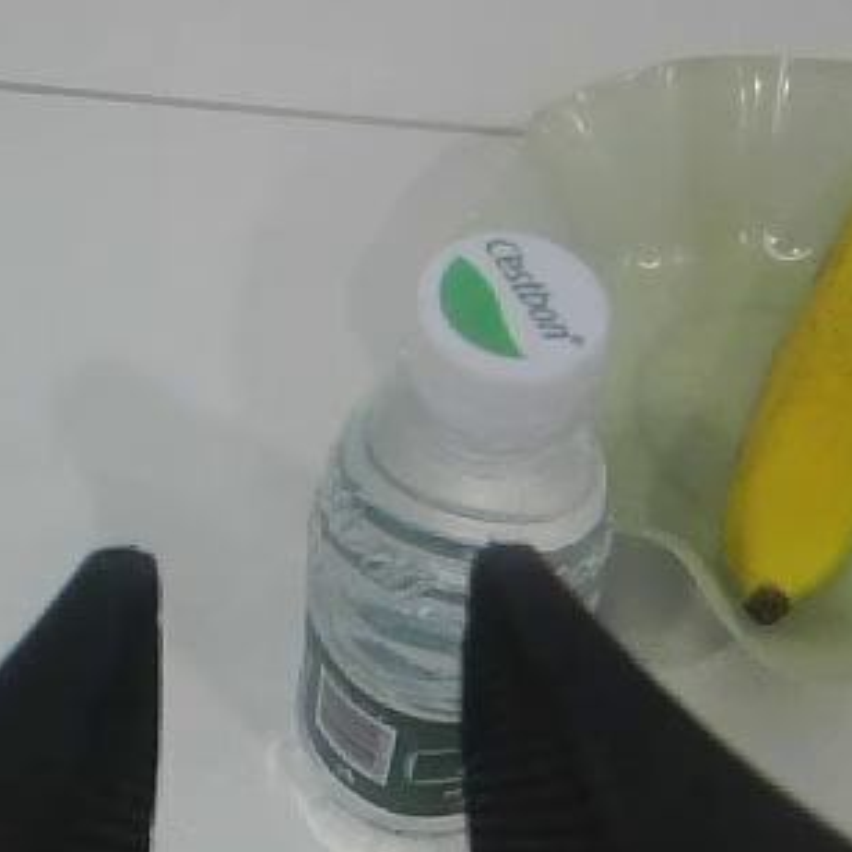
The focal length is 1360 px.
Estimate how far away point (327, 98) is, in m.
0.517
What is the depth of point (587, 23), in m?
0.549
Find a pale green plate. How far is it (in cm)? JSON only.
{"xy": [701, 178], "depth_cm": 45.2}
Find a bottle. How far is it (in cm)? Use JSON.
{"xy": [466, 455], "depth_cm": 23.1}
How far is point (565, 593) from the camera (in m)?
0.108
